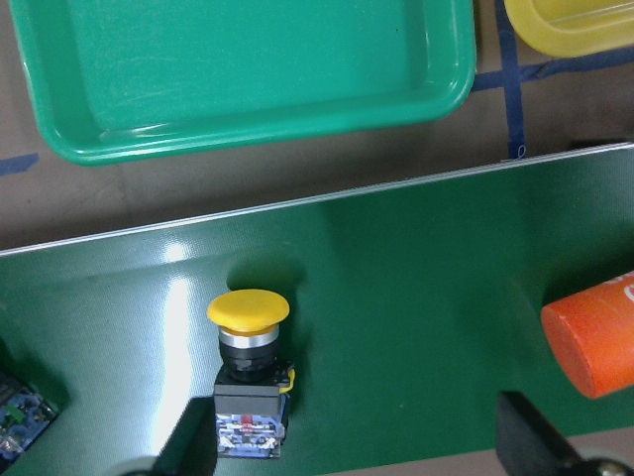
- If the yellow button located at column 245, row 309 slid steadily rightward across the picture while the orange cylinder located at column 588, row 326 stayed put, would their side-to-side gap shrink at first?
- yes
- In image terms, which way, left or right, should the gripper shift to go from the yellow button located at column 245, row 309 over to the orange cylinder located at column 588, row 326?
- right
